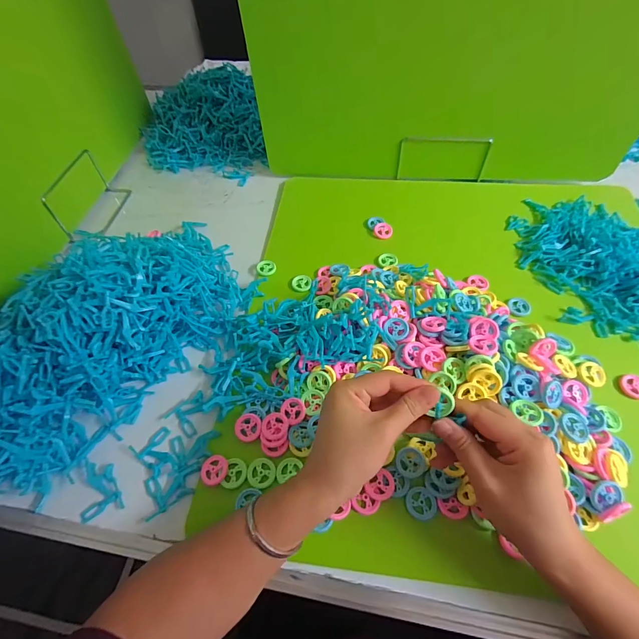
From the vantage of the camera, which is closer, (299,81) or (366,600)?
(366,600)

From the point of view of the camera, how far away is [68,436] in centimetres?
39.0

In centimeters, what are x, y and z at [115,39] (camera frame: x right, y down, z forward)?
(-36.0, -49.4, 62.3)

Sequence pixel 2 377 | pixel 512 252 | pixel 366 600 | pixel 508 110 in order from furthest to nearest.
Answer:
pixel 508 110 > pixel 512 252 > pixel 2 377 > pixel 366 600

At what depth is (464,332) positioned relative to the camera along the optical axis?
39.8 centimetres

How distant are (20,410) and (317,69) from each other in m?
0.732

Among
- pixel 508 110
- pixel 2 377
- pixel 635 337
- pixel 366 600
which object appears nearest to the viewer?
pixel 366 600

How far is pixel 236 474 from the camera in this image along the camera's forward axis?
0.368 meters

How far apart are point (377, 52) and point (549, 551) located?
0.801 metres

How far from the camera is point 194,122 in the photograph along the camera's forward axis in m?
0.691

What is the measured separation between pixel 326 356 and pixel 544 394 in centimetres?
23.2

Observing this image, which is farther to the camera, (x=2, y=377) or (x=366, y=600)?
(x=2, y=377)

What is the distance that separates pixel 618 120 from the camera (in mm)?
542

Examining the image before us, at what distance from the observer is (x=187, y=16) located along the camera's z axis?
1.172 m

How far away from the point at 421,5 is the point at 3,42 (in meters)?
0.641

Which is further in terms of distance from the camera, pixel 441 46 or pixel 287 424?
pixel 441 46

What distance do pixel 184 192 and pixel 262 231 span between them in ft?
0.621

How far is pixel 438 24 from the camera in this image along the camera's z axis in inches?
24.87

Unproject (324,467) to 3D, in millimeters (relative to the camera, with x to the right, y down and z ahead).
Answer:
(4, 115, 274)

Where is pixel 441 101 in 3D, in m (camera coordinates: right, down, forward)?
(0.240, -0.429, 0.692)

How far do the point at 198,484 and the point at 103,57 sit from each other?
2.287 feet

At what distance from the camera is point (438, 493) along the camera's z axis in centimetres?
34.8

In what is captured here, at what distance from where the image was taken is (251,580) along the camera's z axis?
28.7cm
